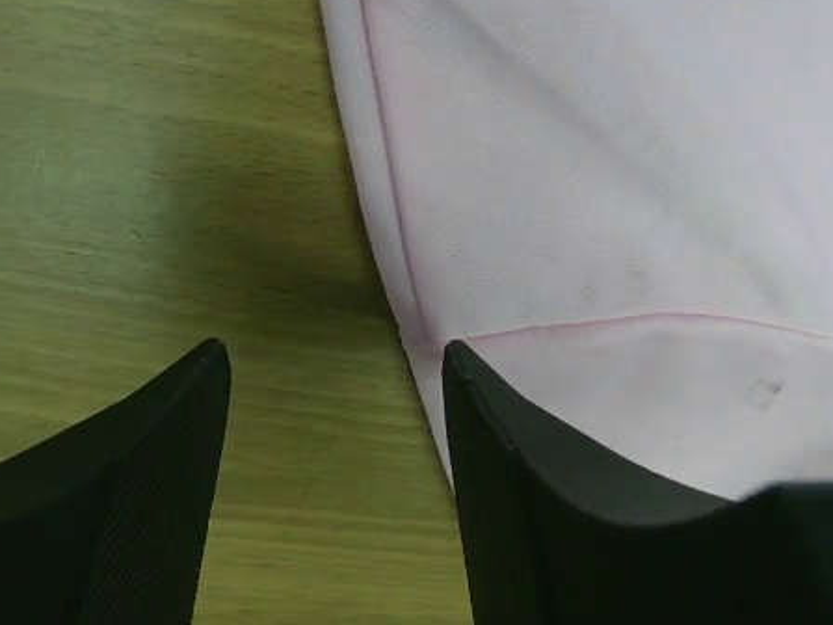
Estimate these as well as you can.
The sideways correction needed to align the end effector with the light pink fabric t-shirt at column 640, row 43 is 6.2 cm to the right.
The along-axis distance from the fingertips to the light pink fabric t-shirt works out to 4.6 cm.
